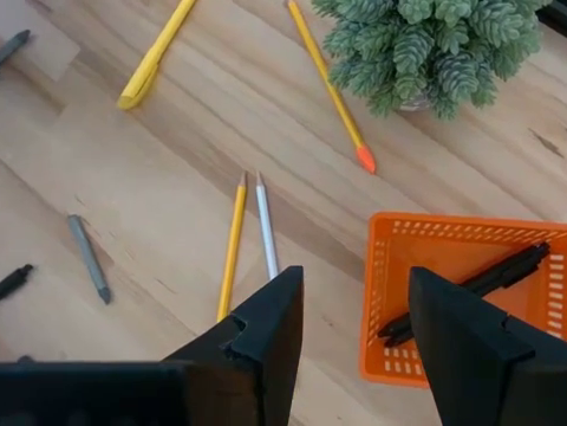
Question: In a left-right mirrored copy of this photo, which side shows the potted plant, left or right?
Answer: Left.

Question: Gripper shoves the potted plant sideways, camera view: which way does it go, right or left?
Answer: Right.

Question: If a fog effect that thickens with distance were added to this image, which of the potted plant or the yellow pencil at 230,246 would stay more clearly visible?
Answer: The potted plant.

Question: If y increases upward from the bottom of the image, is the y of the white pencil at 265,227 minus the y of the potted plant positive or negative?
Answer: Negative.

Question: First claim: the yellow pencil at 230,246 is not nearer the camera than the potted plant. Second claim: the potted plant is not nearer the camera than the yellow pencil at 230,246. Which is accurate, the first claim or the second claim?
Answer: The first claim.

